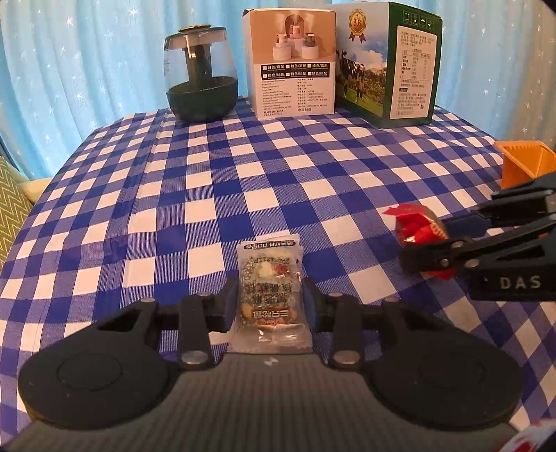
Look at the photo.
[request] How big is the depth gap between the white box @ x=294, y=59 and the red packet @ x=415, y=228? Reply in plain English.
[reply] The white box @ x=294, y=59 is 185 mm farther back.
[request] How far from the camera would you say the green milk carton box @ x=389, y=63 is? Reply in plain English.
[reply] 288 mm from the camera.
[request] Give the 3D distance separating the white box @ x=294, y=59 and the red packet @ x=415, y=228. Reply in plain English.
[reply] Looks like 315 mm.
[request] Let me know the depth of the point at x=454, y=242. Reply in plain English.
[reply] About 121 mm from the camera.
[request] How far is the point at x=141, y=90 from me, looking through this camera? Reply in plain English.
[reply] It's about 626 mm away.
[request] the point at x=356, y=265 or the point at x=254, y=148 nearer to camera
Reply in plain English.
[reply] It looks like the point at x=356, y=265 is nearer.
